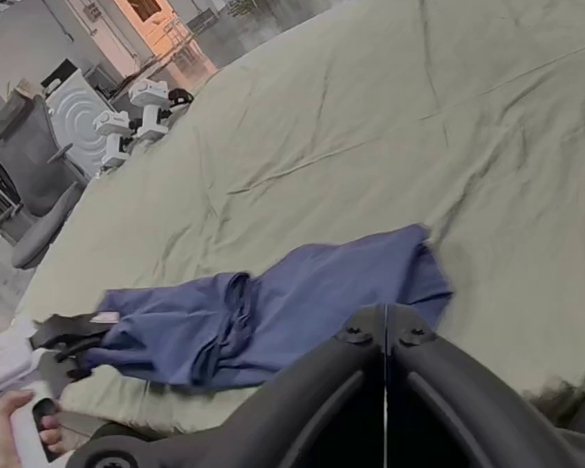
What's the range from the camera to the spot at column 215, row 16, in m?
Around 6.371 metres
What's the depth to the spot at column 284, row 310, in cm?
Around 39.5 centimetres
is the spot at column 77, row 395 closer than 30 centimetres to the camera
No
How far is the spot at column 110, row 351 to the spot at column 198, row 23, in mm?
Around 7616 millimetres
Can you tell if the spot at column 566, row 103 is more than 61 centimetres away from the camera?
No
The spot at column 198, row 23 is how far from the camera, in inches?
Around 263.2 inches
